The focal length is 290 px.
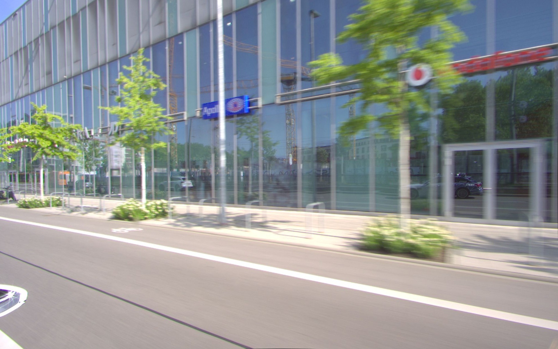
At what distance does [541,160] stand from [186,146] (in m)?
14.7

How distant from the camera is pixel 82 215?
495 inches

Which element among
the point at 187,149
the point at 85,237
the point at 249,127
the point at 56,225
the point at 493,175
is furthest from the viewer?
the point at 249,127

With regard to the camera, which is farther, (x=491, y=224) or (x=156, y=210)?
(x=156, y=210)

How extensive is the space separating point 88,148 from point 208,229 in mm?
26301

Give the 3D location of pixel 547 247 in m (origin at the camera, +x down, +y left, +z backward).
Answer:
(1.42, -5.83, -6.20)

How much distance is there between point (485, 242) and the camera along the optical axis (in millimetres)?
6737

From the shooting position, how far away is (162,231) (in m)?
8.65

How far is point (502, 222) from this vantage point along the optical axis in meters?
8.48

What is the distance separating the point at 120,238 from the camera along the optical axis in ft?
24.6

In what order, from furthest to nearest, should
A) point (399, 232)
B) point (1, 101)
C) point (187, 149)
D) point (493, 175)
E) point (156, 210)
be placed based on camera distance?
point (1, 101), point (187, 149), point (156, 210), point (493, 175), point (399, 232)

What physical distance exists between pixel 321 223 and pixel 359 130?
275 centimetres

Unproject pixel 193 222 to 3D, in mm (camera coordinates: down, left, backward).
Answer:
(1449, 3022, -10099)

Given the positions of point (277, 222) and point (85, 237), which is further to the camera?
point (277, 222)

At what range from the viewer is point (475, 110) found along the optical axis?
28.7 feet

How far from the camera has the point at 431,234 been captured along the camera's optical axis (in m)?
5.95

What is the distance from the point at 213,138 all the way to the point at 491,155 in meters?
11.6

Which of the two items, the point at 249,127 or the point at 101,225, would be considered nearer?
the point at 101,225

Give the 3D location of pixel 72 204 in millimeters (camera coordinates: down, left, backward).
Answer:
(1438, 12510, -17252)

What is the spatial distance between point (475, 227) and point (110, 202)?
18.9m

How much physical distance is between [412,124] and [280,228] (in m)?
7.28

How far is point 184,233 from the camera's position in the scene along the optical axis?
819 cm

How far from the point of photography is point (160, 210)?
11.5 m
